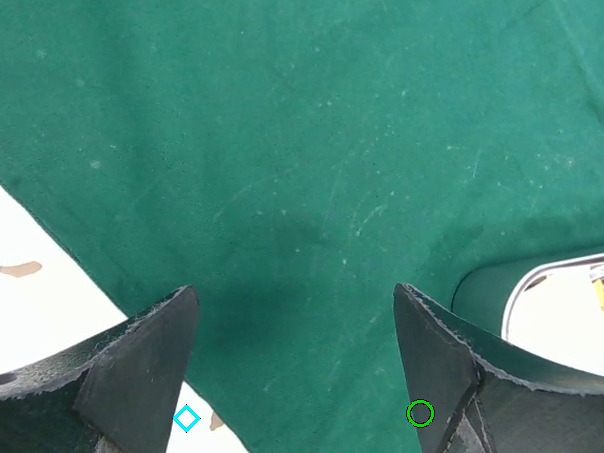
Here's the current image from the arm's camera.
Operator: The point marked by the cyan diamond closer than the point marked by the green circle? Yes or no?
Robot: No.
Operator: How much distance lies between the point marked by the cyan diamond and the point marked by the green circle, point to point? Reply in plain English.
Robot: That's roughly 4.3 in.
